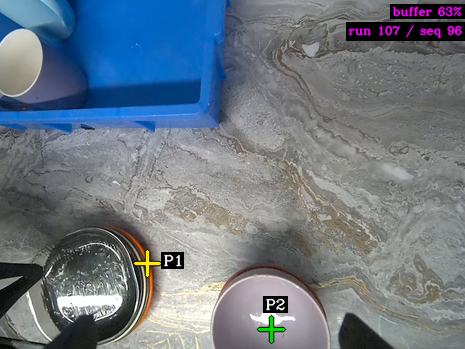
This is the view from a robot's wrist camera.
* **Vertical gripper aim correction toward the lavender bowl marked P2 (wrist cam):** down
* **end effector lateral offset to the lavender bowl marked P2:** right by 64 mm
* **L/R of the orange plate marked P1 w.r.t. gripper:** left
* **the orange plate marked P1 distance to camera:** 345 mm
